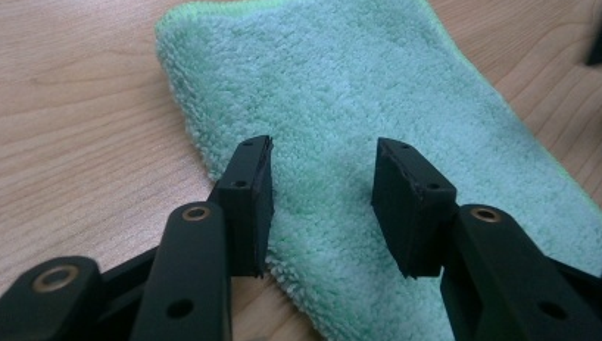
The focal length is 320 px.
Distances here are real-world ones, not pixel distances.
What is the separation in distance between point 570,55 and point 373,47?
0.141 m

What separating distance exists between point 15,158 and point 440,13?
201mm

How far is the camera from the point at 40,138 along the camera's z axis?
10.3 cm

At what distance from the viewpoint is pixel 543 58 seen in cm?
17.9

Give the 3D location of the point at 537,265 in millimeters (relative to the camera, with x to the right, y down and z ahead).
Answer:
(42, 17, 56)

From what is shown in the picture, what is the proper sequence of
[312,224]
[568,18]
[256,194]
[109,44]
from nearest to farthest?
[256,194] → [312,224] → [109,44] → [568,18]

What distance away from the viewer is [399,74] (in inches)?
5.15

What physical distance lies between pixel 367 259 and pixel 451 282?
2.8 cm

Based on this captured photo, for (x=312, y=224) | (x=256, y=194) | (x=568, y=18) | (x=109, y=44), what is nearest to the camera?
(x=256, y=194)

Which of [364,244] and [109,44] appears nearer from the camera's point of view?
[364,244]

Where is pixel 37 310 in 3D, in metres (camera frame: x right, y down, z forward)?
(-0.040, 0.022, 0.049)

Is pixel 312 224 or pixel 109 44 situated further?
pixel 109 44

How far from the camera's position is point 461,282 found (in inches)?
2.56

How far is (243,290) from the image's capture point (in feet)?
0.320

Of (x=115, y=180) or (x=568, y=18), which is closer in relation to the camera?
(x=115, y=180)

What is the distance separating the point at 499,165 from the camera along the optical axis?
0.404ft

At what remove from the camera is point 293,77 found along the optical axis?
4.42 inches

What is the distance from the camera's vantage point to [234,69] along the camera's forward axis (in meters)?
0.104

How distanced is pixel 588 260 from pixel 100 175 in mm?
168

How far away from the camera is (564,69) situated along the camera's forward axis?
0.179 metres

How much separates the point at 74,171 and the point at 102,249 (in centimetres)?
2.7

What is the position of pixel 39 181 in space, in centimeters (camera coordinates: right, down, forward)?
(-8.0, 0.3, 9.8)

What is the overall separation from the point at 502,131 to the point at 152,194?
0.138m
